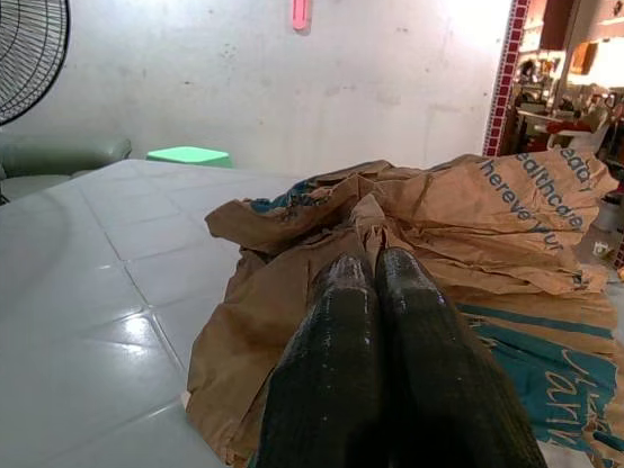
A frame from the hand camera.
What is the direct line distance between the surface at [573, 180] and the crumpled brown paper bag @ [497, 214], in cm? Around 2.4 centimetres
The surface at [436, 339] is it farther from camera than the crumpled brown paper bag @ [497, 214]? No
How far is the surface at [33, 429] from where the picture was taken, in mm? Around 255 millimetres
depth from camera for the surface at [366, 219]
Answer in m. Around 0.117 metres
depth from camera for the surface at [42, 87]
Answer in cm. Around 77.9 centimetres
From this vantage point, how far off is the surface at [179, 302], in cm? Around 39.8 centimetres
